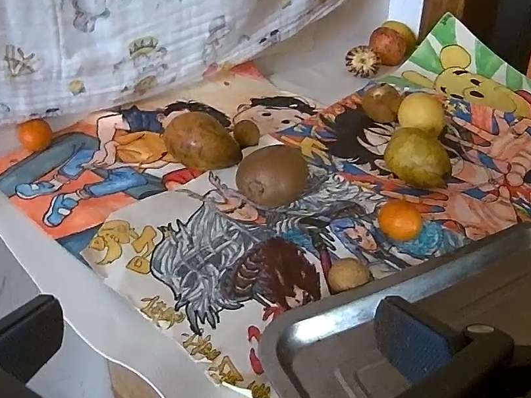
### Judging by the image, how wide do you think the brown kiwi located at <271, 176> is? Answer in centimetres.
~6.3 centimetres.

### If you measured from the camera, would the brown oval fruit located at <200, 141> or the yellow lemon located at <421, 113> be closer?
The brown oval fruit.

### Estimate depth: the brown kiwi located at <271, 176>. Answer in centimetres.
~39.1 centimetres.

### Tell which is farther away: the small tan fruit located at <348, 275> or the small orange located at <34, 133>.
The small orange.

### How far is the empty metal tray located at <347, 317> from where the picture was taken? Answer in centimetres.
~30.0 centimetres.

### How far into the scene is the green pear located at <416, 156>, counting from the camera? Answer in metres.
~0.424 metres.

